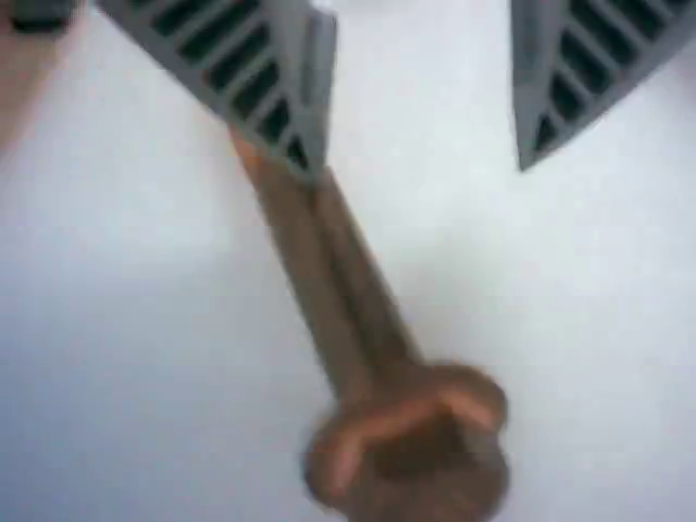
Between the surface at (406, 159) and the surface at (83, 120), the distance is ninety-four millimetres.
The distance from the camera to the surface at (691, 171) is one hundred forty-nine millimetres.
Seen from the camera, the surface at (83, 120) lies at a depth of one hundred forty-one millimetres.
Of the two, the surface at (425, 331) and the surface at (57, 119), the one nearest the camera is the surface at (57, 119).
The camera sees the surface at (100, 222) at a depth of one hundred fifty-five millimetres.
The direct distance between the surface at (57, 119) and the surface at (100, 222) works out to thirty-two millimetres.
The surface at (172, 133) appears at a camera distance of one hundred forty-three millimetres.
